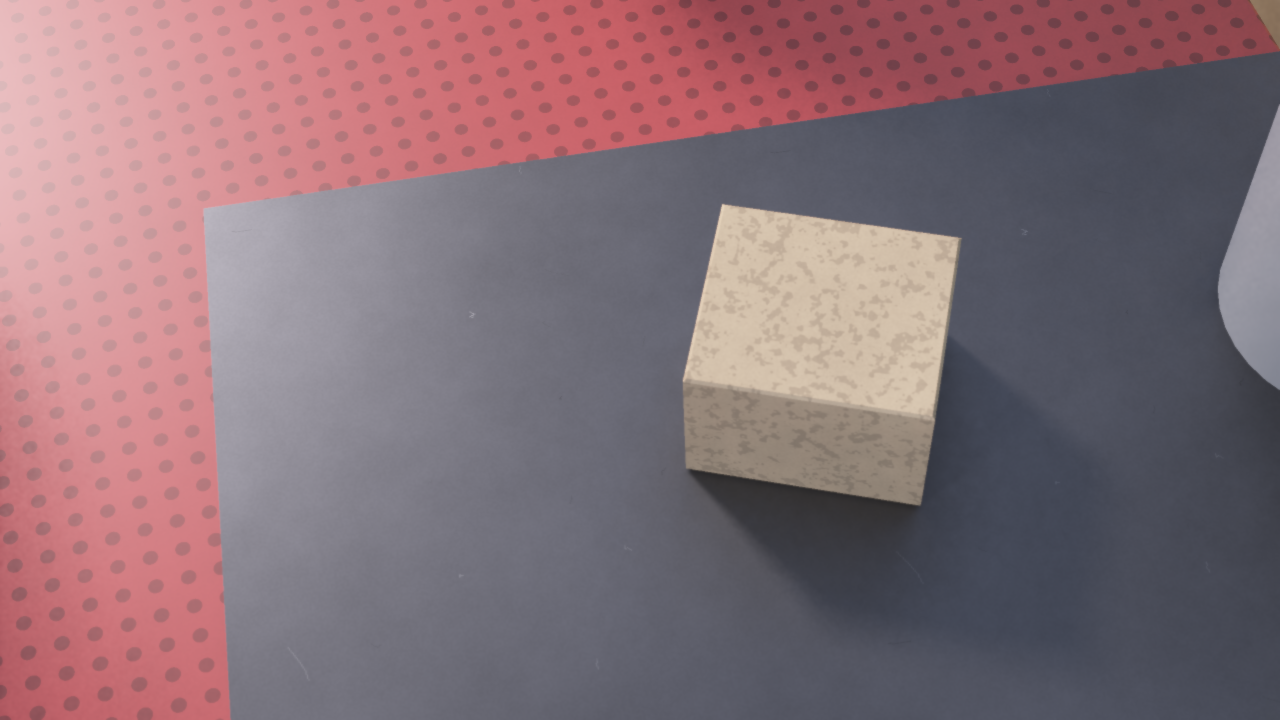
I want to know how far the box at pixel 819,353 is from the spot at 1234,167.
A) 32.4cm
B) 4.7cm
C) 8.9cm
D) 17.0cm
D
Give me the range from the camera to the spot at 1234,167.
A) 30.2cm
B) 131.5cm
C) 274.5cm
D) 63.0cm
D
Find the distance between the spot at 754,572 and the camera.
A) 35.8cm
B) 22.8cm
C) 56.4cm
C
Estimate the distance from the camera to the box at pixel 819,353.
A) 54.3cm
B) 25.2cm
C) 11.7cm
A
